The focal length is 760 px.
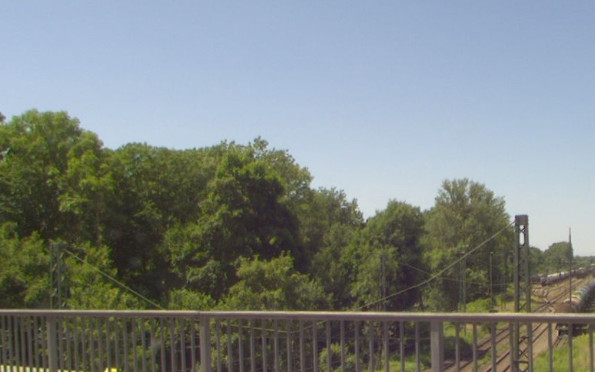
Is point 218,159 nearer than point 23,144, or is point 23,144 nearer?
point 23,144

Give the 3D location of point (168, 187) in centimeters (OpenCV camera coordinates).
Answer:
(-1250, 28, 7750)

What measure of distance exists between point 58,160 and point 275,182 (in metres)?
20.1

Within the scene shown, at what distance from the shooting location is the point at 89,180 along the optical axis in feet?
207

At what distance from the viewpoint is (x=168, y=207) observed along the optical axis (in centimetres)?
7644

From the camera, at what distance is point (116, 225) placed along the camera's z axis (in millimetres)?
81563

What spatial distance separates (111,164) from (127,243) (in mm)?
7936

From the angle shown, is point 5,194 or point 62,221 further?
point 62,221

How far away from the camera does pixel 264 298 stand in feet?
170

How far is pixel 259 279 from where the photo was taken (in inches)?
2146

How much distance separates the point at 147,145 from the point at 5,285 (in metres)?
30.2

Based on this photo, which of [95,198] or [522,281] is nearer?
[522,281]

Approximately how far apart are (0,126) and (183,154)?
16.1m

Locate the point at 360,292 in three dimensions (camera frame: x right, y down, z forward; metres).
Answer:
(6.60, 10.65, 78.78)

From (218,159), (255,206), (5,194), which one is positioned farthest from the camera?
(218,159)

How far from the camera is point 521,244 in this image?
23.0 meters

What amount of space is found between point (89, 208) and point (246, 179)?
1422 cm

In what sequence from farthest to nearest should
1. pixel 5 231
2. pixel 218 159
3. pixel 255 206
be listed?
pixel 218 159 → pixel 255 206 → pixel 5 231

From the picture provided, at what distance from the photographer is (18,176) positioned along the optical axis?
6744 cm

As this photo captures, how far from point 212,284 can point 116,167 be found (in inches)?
643

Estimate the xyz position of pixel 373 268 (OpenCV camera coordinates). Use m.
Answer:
(7.87, 8.01, 76.90)

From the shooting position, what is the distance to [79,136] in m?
73.9

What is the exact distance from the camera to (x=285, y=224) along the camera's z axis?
78.1 meters
